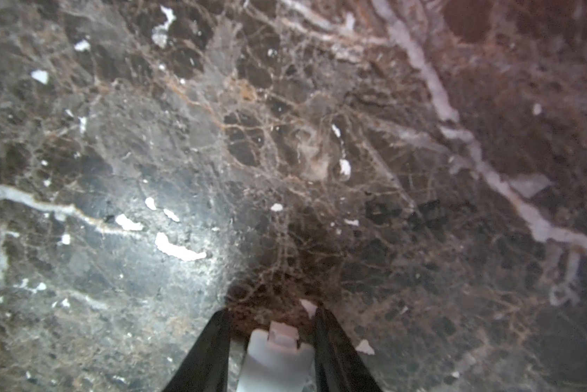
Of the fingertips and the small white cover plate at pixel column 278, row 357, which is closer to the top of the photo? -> the fingertips
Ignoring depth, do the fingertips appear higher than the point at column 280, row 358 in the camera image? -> yes
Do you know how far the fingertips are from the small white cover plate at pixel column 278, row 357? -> around 12 mm
